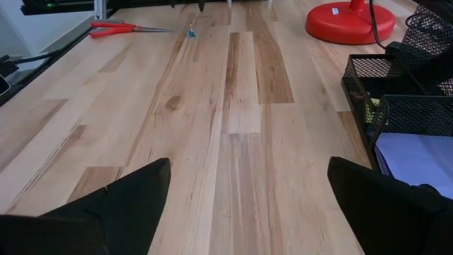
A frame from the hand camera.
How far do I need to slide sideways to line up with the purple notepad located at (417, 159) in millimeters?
right: 146mm
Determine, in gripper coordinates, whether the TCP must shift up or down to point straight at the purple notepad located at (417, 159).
down
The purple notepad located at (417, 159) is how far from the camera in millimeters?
approximately 191mm
